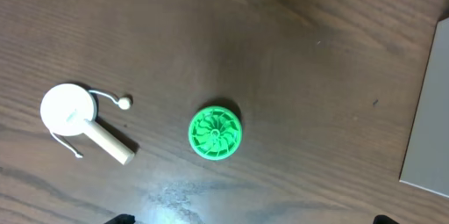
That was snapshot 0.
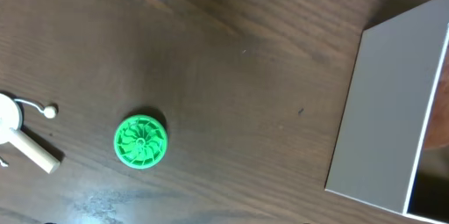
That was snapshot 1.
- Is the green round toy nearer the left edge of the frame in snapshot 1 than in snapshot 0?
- yes
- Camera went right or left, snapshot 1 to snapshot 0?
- left
